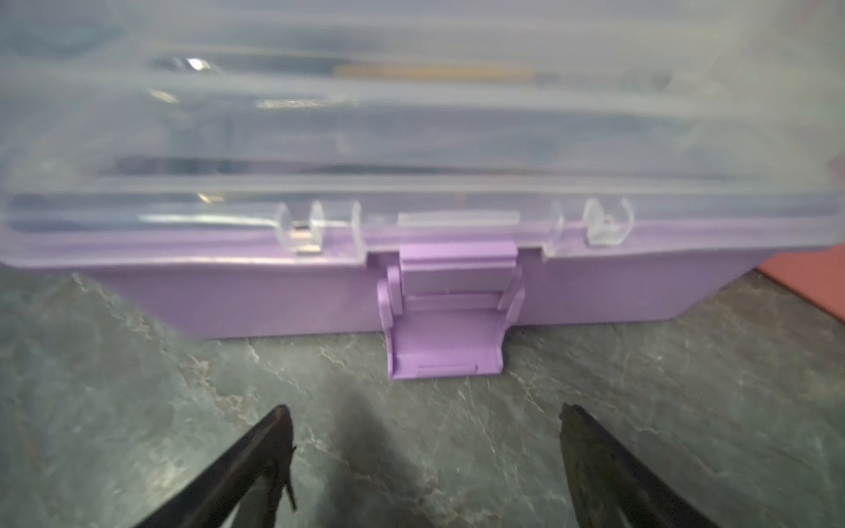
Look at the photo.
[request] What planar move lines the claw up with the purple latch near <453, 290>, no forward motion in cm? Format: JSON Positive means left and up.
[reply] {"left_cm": -0.9, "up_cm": 3.8}
